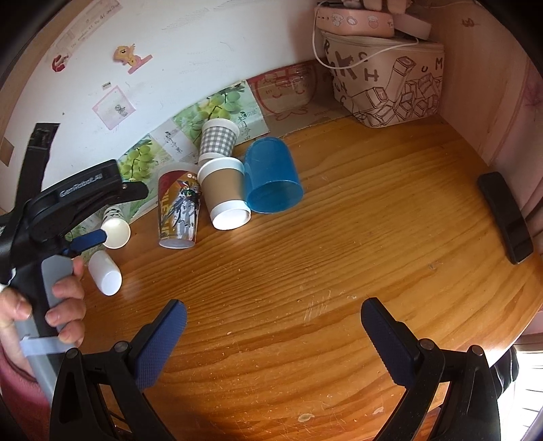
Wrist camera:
Any idea how wide the plain cup at 274,189 is in m? No need to be exact. Tell me briefly.

Best guess: 0.07 metres.

how far is the plain cup at 274,189 from the paper cup at 221,175 in real life
Answer in m. No need to be exact. Tell me briefly.

Close to 0.08 metres.

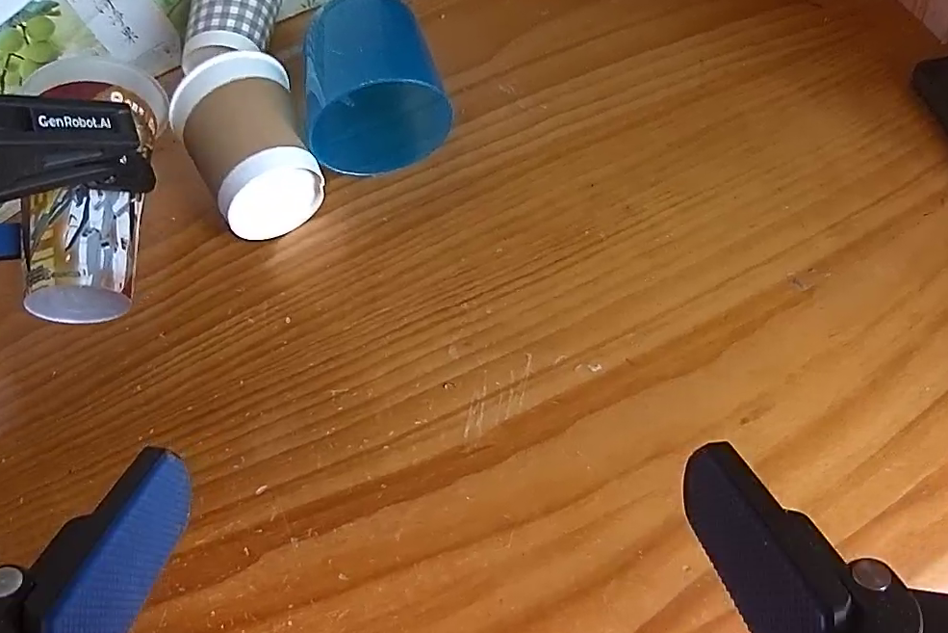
Any idea how wide the blue plastic cup is in m? No need to be exact. Tell me briefly.

Best guess: 0.07 metres.

